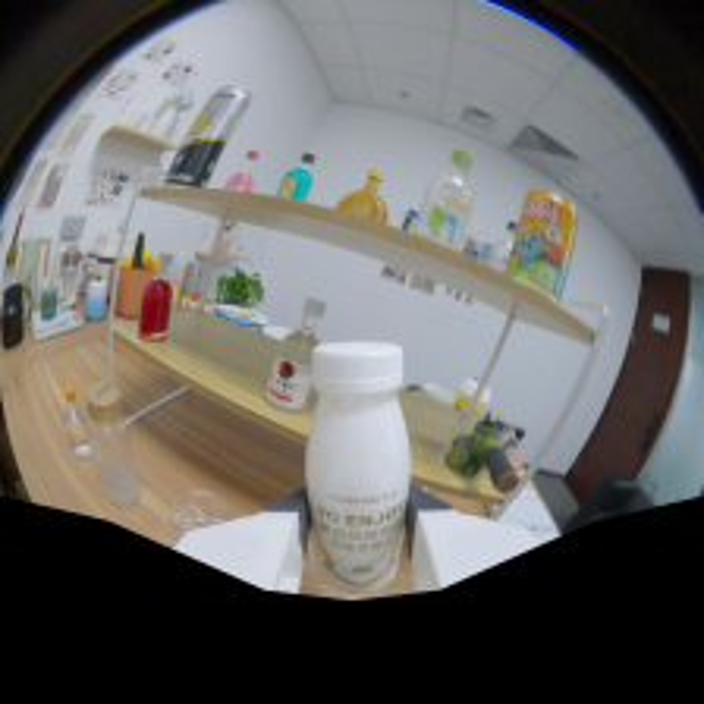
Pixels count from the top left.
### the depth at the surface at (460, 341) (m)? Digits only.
1.96

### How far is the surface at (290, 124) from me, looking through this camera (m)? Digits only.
1.36

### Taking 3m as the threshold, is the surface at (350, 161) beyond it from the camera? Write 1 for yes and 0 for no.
0

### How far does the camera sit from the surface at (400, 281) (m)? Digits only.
1.93

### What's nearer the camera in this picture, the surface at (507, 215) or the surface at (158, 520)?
surface at (158, 520)

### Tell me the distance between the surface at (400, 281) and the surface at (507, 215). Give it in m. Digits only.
1.04

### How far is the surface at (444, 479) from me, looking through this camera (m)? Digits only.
0.21

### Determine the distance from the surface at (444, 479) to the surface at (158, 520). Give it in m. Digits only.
0.30

